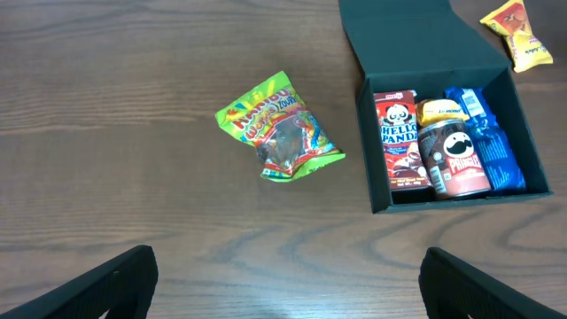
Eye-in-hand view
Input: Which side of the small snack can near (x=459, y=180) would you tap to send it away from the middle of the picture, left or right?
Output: left
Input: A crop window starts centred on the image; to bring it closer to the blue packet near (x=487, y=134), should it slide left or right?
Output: right
